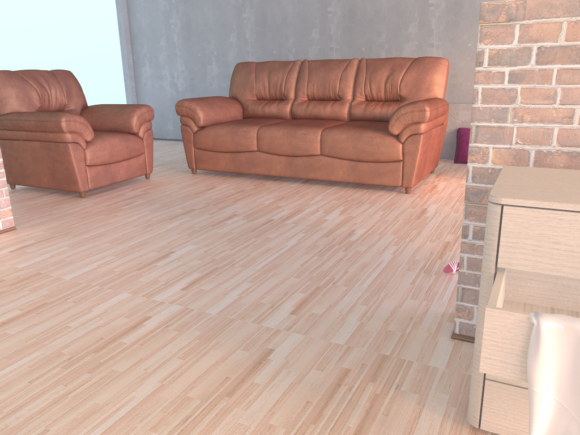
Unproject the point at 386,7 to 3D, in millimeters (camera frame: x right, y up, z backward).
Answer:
(957, 2097, -5007)

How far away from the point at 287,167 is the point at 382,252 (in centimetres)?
168

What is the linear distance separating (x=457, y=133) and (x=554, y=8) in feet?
11.7

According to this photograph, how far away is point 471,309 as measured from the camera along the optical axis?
1650mm

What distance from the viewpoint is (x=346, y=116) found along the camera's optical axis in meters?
4.31

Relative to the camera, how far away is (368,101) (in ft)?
14.1

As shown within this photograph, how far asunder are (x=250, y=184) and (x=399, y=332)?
247 centimetres

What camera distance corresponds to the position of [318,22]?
17.6 ft

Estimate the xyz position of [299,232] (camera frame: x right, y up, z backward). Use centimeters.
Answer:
(6, -8, -284)

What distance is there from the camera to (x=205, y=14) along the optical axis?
595 centimetres

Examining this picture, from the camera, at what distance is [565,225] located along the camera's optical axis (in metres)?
1.04

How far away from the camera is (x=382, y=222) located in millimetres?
2990

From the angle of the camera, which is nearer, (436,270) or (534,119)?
(534,119)

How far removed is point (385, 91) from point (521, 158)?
9.45 ft

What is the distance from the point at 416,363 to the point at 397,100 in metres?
3.04

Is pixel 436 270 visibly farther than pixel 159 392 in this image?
Yes

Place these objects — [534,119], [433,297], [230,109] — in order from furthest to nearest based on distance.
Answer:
[230,109], [433,297], [534,119]

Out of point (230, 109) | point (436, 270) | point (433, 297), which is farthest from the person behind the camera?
point (230, 109)

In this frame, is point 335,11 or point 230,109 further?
point 335,11

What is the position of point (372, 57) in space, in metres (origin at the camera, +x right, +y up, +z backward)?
(0.85, 1.66, -5.20)

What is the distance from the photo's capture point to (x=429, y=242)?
104 inches

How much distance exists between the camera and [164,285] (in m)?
2.17

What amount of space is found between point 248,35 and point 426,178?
290 cm
